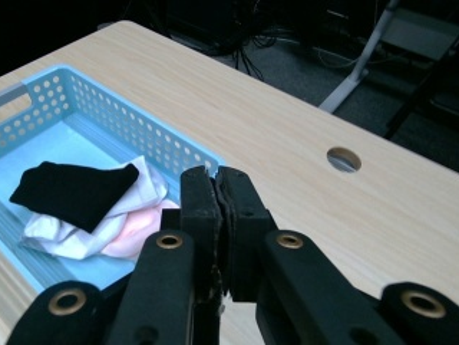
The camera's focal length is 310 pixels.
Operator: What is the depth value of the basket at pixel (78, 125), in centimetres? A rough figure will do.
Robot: 47 centimetres
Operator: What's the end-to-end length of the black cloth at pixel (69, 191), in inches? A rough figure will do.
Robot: 5 inches
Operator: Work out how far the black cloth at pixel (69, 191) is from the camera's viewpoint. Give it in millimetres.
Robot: 358 millimetres
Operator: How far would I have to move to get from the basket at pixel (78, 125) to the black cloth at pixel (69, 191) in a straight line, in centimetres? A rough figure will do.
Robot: 15 centimetres
